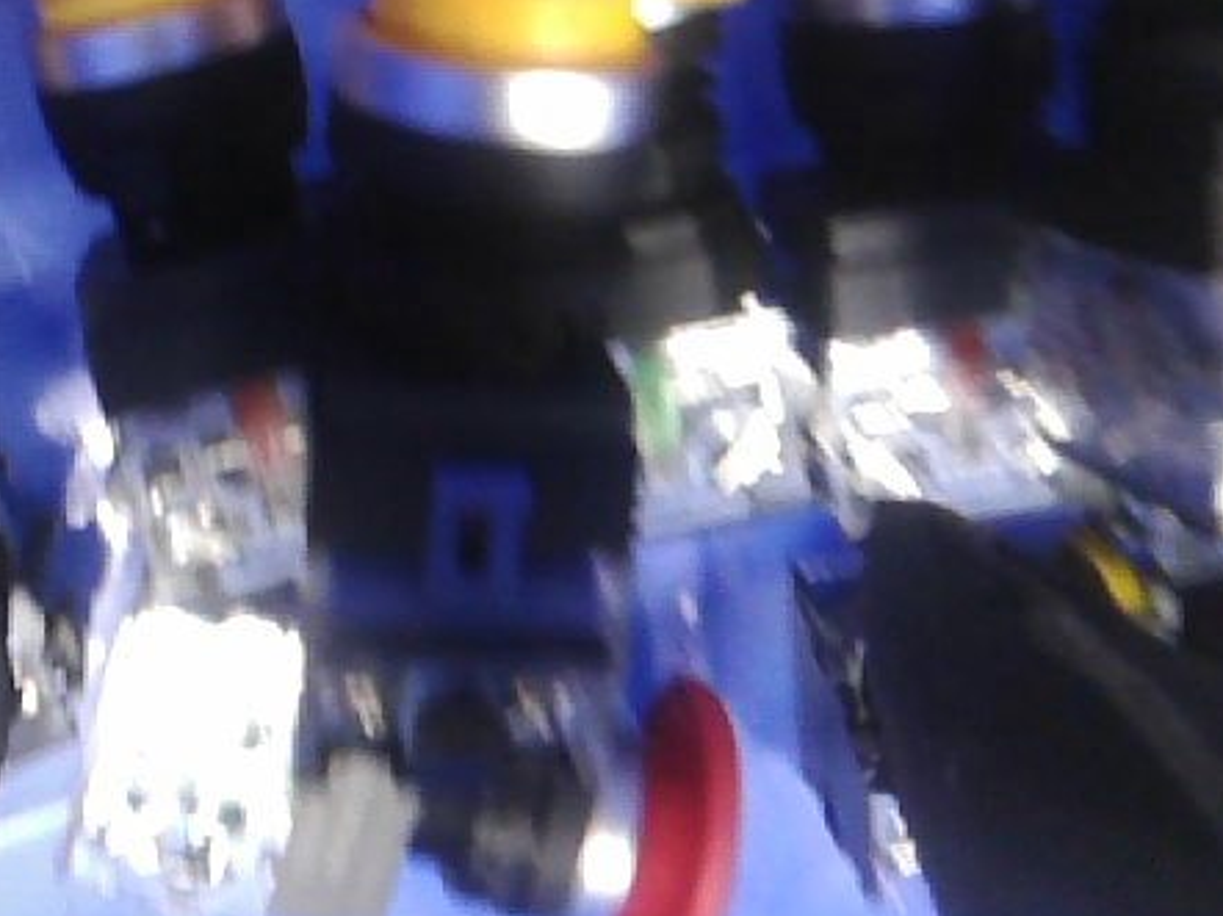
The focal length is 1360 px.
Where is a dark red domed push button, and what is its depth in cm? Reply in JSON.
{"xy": [676, 909], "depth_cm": 16.3}
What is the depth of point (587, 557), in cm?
11.9
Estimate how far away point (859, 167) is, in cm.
15.9
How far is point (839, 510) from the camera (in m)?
0.163
